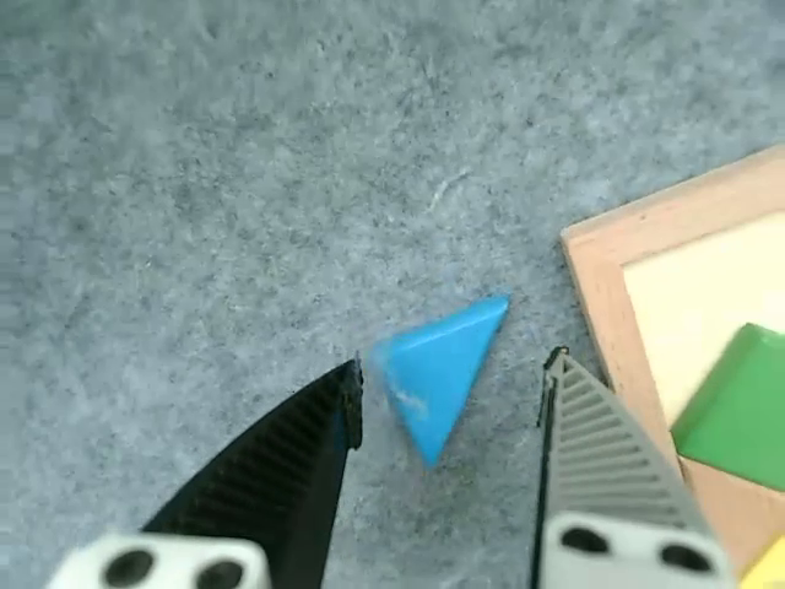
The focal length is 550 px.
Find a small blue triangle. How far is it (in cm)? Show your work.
Position in the image: (436, 372)
Opposite edges: (383, 342), (473, 383)
Span in pixels = √((473 − 383)² + (383 − 342)²) = 99 px
True span ≈ 2.4 cm
Depth = focal length × true span / span in pixels = 550 × 2.4 / 99 = 13.3 cm
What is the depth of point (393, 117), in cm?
12.0
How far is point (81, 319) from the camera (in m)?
0.140
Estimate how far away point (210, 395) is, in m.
0.145
